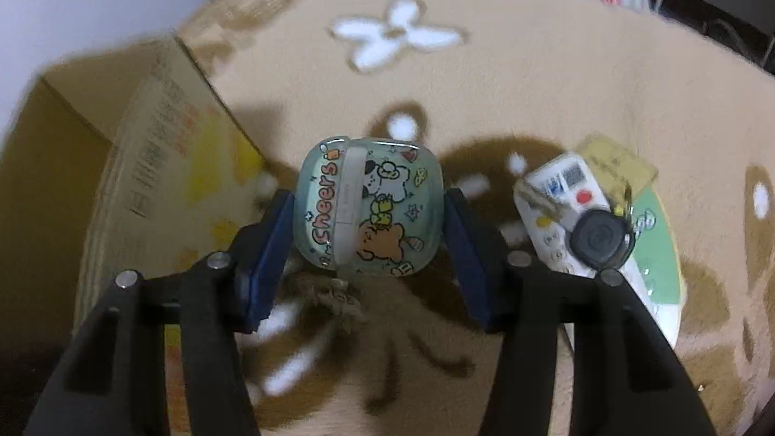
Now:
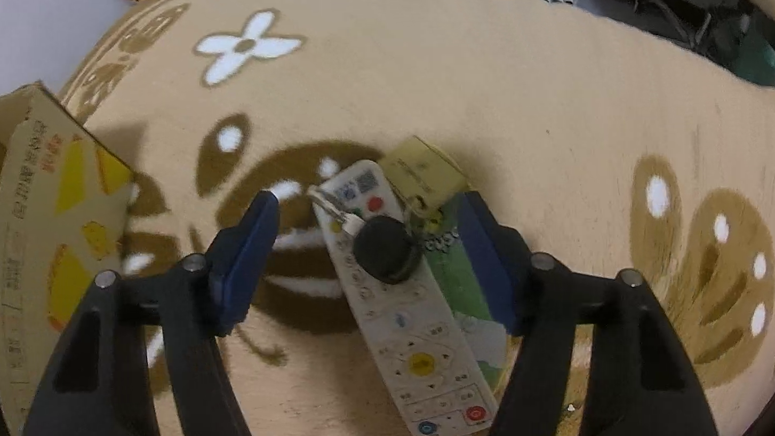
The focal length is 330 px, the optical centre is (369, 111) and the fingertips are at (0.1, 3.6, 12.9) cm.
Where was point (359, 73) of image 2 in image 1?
[530, 72]
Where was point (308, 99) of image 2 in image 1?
[484, 92]
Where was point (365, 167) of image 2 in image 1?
[572, 160]
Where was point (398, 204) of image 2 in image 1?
[604, 197]
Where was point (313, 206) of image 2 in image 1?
[516, 202]
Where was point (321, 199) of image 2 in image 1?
[530, 193]
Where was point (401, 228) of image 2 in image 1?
[616, 217]
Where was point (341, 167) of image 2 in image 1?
[534, 162]
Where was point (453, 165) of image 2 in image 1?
[640, 162]
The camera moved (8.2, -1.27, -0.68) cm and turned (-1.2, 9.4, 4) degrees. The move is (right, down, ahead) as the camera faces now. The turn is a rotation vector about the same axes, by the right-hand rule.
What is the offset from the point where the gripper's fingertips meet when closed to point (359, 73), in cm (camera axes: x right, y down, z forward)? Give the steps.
Same point in image 1: (530, 72)
Lens distortion: too large to triangulate
Depth ≈ 23.5 cm
Right of the camera = (x − centre x) × depth ÷ focal length = (359 − 369) × 23.5 ÷ 330 = -0.7 cm
Down from the camera = (y − centre y) × depth ÷ focal length = (73 − 111) × 23.5 ÷ 330 = -2.7 cm
Offset = (right, down, depth) − fingertips = (-0.7, -2.7, 23.5) − (0.1, 3.6, 12.9) = (-0.8, -6.3, 10.6) cm
Is that point where the fingertips would close? no
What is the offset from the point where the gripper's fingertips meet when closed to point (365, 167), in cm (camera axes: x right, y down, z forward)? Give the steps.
Same point in image 1: (572, 160)
Lens distortion: too large to triangulate
Depth ≈ 16.8 cm
Right of the camera = (x − centre x) × depth ÷ focal length = (365 − 369) × 16.8 ÷ 330 = -0.2 cm
Down from the camera = (y − centre y) × depth ÷ focal length = (167 − 111) × 16.8 ÷ 330 = 2.9 cm
Offset = (right, down, depth) − fingertips = (-0.2, 2.9, 16.8) − (0.1, 3.6, 12.9) = (-0.3, -0.7, 3.9) cm
Is that point where the fingertips would close? no
